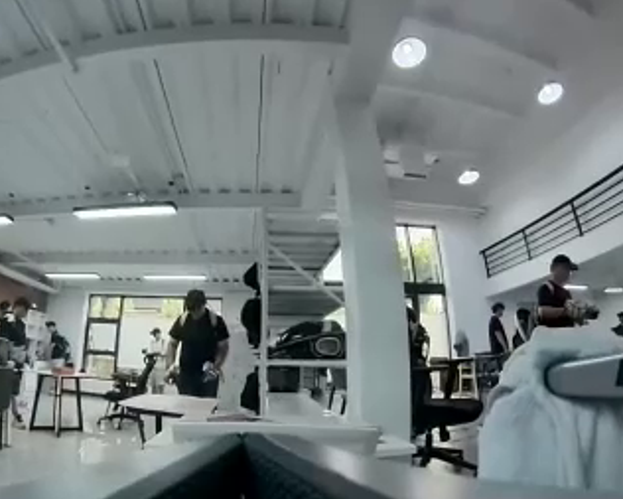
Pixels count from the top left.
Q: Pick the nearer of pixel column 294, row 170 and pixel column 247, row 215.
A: pixel column 294, row 170
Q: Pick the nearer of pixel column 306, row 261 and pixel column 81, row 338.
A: pixel column 306, row 261
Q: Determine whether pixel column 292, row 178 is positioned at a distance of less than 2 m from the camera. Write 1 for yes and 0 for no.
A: 0
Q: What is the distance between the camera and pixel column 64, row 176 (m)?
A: about 2.65 m
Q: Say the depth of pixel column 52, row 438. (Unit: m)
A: about 2.08 m
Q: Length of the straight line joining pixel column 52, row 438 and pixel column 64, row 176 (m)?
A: about 3.05 m
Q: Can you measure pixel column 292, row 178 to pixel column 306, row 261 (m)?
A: about 1.15 m
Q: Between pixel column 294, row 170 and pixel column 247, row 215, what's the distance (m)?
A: about 1.14 m
